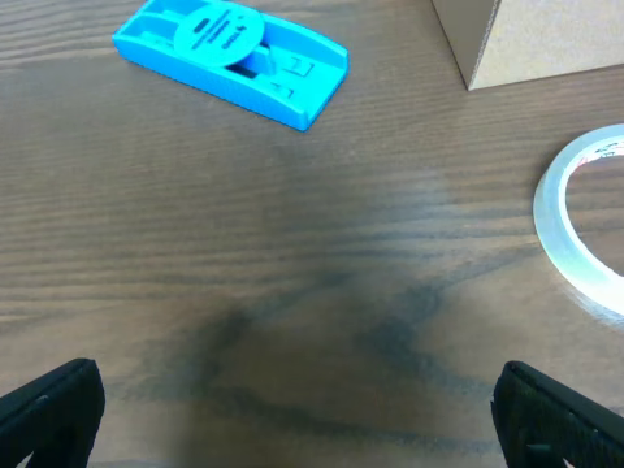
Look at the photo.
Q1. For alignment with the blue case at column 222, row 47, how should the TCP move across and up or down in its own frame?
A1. 4.0 cm left, 6.2 cm up

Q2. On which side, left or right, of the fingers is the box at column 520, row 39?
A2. right

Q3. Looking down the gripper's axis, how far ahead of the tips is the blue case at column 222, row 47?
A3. 18.7 cm

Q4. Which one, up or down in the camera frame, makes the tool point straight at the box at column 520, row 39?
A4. up

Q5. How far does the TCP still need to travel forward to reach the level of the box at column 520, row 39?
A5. 16.4 cm

